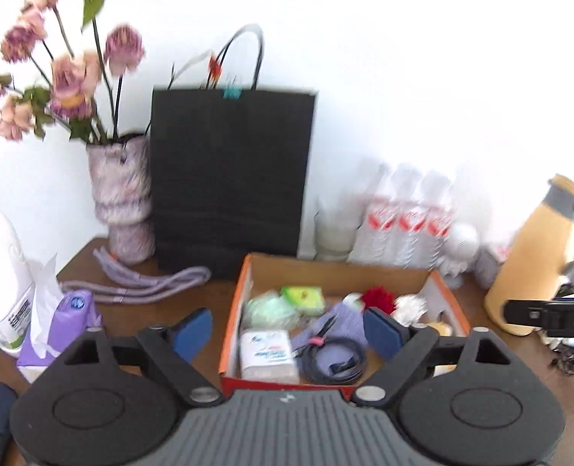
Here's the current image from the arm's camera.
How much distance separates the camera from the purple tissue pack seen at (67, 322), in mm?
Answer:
Roughly 266 mm.
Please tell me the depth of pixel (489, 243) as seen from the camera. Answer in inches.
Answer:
Somewhere near 22.4 in.
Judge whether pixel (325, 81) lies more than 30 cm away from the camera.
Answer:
Yes
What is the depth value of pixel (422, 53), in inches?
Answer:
Close to 15.5 in.
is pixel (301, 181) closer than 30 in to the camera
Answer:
Yes
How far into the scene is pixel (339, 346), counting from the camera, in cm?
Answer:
The depth is 37.7 cm.
